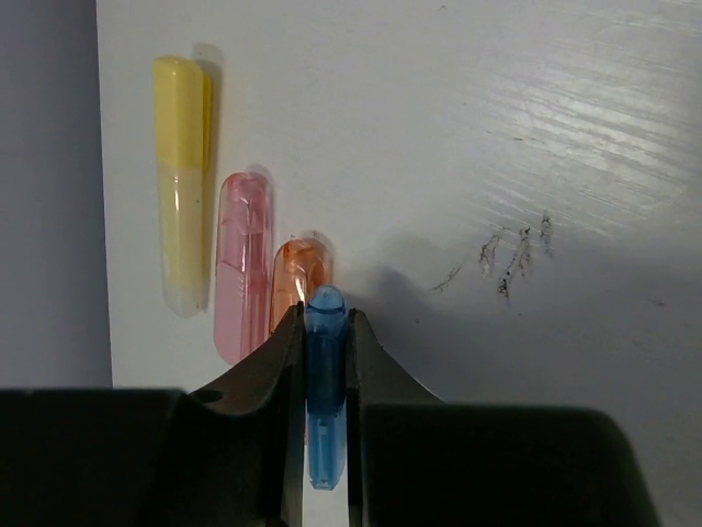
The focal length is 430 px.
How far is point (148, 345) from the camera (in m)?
0.28
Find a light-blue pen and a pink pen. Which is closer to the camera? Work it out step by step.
Light-blue pen: at (325, 310), depth: about 12.2 cm
Pink pen: at (242, 273), depth: about 17.4 cm
Comparison: 12.2 < 17.4
Closer to the camera: light-blue pen
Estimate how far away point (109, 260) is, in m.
0.29
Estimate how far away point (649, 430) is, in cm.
10.1
